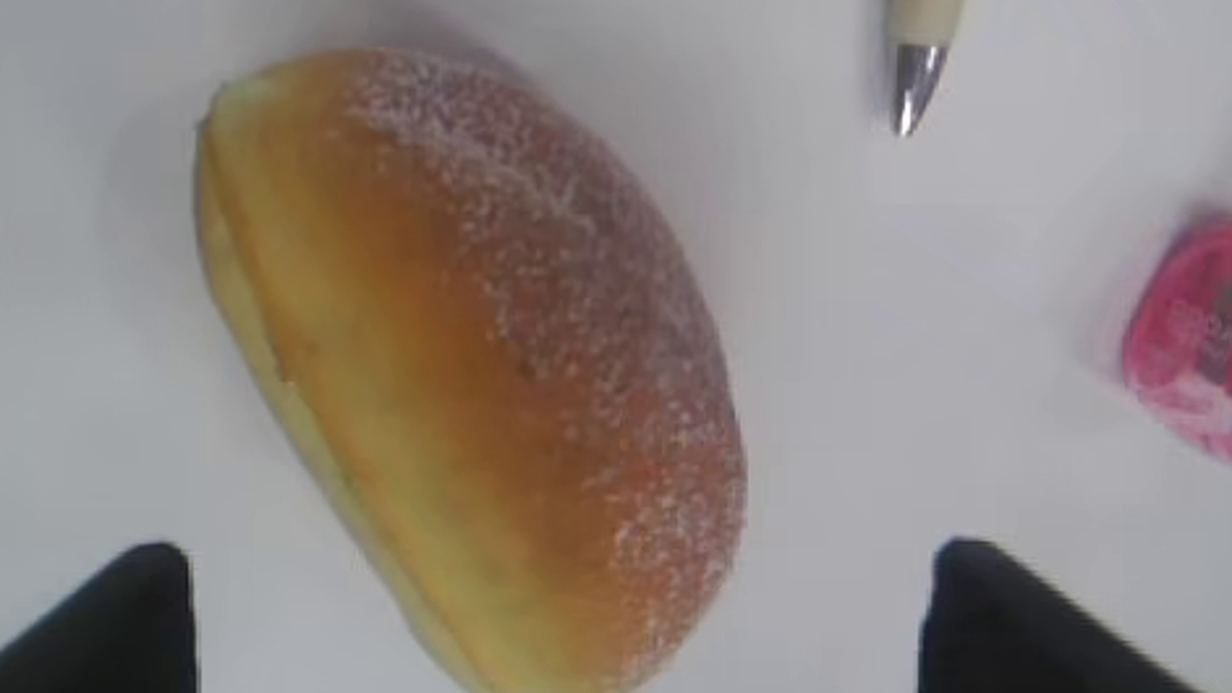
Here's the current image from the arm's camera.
How long is the bread please? Tell me briefly.
Judging from the image, the bread is about 3.9 inches long.
Jaw opening for the bread? Tell me briefly.
The real-world width of the bread is close to 2.3 inches.
How far away from the viewer does the bread sit? Tell me briefly.
From the lens, the bread is about 6.2 inches away.
